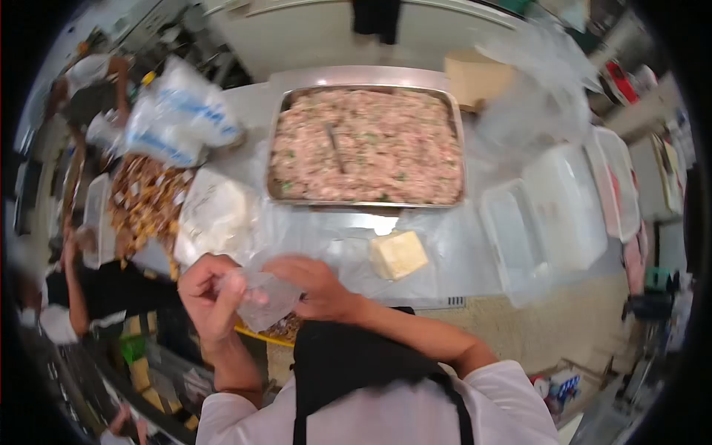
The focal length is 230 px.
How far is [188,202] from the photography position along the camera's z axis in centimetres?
50.4

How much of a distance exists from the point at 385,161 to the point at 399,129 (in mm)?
95

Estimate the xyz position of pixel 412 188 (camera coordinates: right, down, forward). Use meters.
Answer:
(0.119, -0.071, 0.468)

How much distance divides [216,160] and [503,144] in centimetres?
94.5

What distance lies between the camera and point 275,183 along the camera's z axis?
0.534 metres

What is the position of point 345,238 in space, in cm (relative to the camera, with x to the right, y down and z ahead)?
(-2.5, 3.9, 54.2)

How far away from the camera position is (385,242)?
1.561ft

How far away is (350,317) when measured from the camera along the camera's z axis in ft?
0.981

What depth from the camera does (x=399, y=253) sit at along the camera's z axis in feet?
1.518

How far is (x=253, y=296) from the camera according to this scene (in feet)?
0.687

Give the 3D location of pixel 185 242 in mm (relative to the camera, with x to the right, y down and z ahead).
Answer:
(-455, 56, 482)

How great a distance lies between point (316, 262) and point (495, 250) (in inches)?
18.62

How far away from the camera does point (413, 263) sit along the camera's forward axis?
459 mm

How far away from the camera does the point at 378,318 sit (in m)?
0.307

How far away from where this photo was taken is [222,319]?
174 millimetres
